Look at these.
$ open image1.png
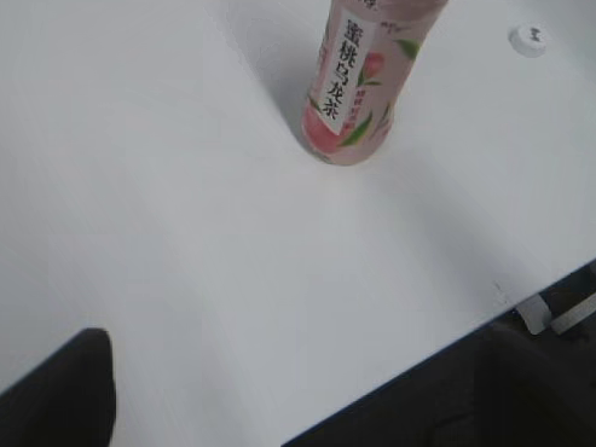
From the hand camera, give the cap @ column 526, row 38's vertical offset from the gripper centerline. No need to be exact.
Approximately 20 mm up.
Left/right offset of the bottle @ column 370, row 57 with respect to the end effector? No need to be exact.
Estimate: 45 mm to the right.
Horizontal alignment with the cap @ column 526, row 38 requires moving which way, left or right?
Right, that's it.
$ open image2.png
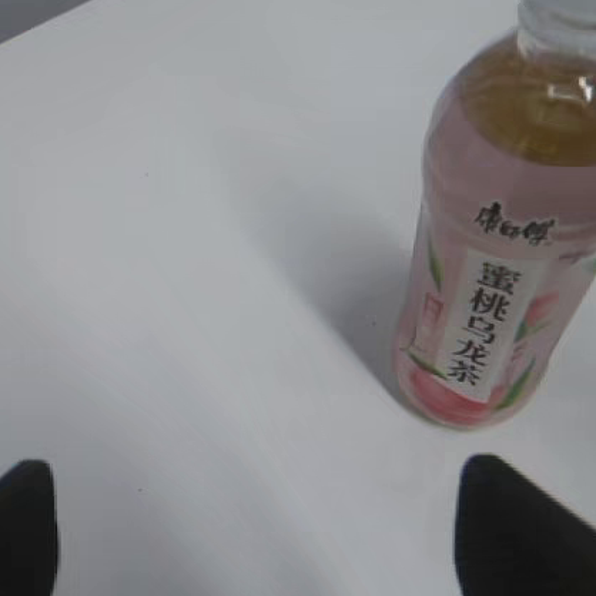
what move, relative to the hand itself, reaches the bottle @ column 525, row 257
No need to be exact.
You'd move 77 mm to the right, 16 mm up and 92 mm forward.
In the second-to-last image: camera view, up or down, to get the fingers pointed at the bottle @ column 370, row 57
Go up to aim at the bottle @ column 370, row 57.
